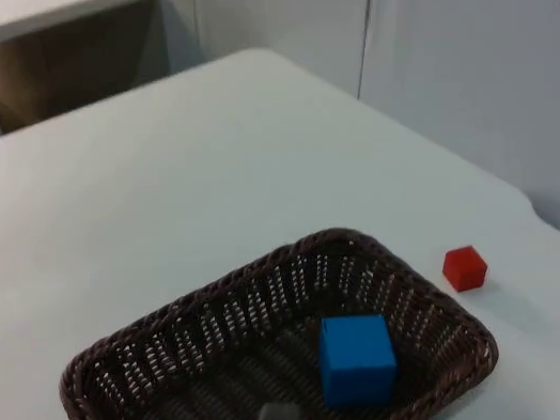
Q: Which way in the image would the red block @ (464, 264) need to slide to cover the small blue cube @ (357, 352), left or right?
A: left
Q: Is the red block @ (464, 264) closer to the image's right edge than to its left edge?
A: yes
